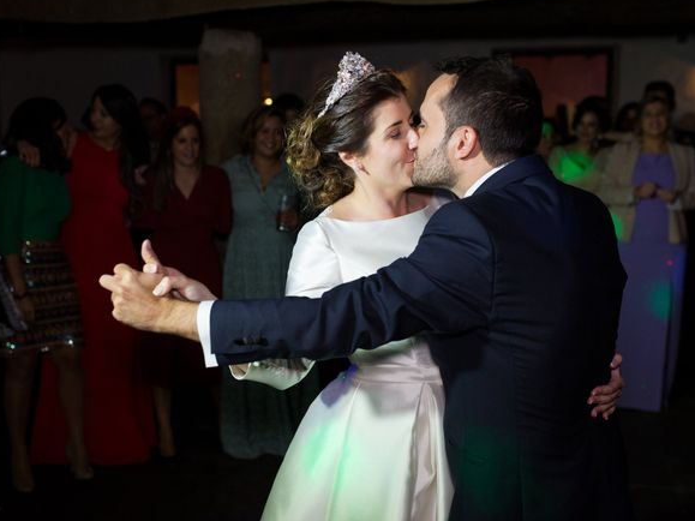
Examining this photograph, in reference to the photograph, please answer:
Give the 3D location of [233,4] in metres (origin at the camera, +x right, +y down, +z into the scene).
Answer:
(-0.58, -1.31, 4.36)

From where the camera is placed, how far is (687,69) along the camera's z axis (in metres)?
7.63

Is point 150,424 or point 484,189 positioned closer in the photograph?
point 484,189

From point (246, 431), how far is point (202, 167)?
1.22m

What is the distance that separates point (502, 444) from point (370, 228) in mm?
760

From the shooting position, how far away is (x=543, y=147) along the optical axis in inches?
202

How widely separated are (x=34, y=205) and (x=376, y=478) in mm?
2112

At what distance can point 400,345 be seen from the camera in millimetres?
1950

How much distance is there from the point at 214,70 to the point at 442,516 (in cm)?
350

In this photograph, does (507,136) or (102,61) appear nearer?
(507,136)

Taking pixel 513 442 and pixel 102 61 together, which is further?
pixel 102 61

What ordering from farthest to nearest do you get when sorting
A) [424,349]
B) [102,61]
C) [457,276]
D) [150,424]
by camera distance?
[102,61] → [150,424] → [424,349] → [457,276]

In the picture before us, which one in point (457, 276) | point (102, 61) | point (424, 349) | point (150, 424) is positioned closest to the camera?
point (457, 276)

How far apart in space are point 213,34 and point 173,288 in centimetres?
359

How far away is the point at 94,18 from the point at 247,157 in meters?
1.39

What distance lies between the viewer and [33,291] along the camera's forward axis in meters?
3.40

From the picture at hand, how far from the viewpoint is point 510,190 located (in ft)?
4.78

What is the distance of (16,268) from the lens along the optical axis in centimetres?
336

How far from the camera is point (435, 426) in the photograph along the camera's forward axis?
1909mm

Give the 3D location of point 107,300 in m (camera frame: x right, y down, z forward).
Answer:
(-1.03, 0.17, 3.67)

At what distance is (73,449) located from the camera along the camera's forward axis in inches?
143

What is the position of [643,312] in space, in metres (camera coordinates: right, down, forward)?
(1.62, 0.28, 4.70)

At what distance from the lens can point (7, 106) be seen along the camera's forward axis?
9.16 m
